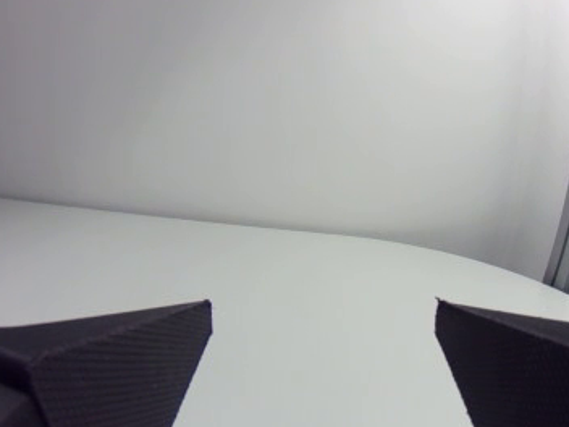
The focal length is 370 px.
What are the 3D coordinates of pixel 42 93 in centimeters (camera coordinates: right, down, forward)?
(-62.5, -30.0, 75.6)

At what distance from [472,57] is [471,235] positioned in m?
0.424

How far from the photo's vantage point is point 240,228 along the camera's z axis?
778 millimetres

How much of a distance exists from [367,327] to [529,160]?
0.637 metres

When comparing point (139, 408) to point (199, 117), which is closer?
point (139, 408)

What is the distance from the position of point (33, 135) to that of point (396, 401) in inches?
38.81

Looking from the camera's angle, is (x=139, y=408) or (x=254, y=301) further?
(x=254, y=301)

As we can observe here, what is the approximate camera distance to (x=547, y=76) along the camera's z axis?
0.684m

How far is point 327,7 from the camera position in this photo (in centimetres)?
68.3

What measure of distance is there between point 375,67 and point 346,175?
24.3 centimetres

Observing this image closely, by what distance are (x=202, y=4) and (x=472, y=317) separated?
0.807 m

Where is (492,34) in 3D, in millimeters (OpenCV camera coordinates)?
(461, -414, 671)

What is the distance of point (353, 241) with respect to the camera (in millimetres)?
758

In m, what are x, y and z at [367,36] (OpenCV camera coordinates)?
(0.166, -0.373, 0.697)

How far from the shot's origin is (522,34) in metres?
0.662

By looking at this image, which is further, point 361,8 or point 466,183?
point 466,183

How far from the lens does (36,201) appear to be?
0.836 metres

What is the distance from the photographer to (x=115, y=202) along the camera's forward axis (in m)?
0.830

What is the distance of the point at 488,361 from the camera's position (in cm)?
7.4

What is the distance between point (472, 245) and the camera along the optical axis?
0.814 m

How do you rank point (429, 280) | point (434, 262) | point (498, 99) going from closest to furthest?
point (429, 280)
point (434, 262)
point (498, 99)

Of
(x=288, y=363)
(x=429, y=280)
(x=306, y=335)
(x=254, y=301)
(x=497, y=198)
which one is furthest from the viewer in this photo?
(x=497, y=198)

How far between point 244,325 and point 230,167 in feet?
1.441
